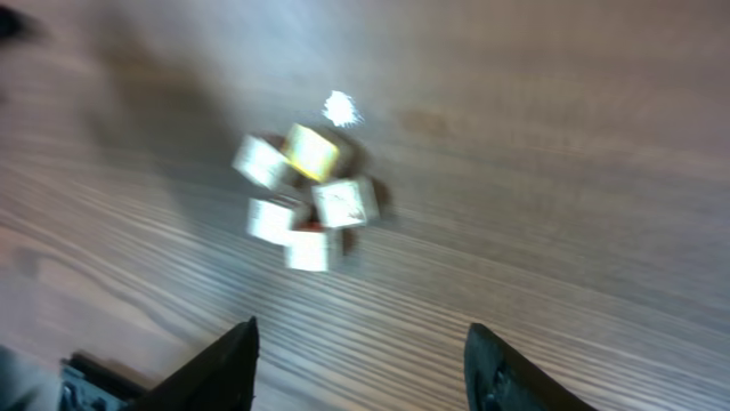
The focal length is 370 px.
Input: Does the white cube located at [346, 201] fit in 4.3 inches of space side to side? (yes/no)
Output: Yes.
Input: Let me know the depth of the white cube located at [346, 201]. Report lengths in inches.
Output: 10.4 inches.
